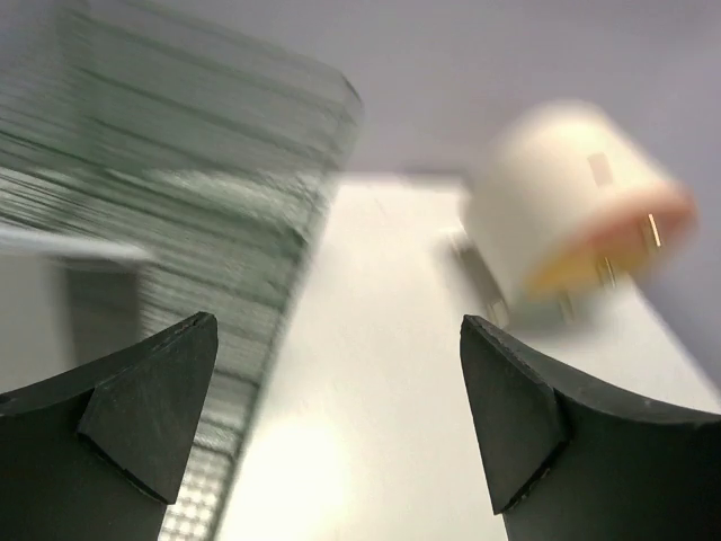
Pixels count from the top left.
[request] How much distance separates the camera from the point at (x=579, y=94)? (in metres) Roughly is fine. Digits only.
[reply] 0.73
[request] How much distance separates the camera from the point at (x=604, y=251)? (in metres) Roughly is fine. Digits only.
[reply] 0.49
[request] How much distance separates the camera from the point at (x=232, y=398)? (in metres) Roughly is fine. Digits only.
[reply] 0.47
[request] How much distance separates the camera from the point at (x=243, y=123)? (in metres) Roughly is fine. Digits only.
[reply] 0.59
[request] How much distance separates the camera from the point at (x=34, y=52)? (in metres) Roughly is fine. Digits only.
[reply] 0.46
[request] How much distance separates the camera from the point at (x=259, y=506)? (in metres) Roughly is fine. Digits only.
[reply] 0.41
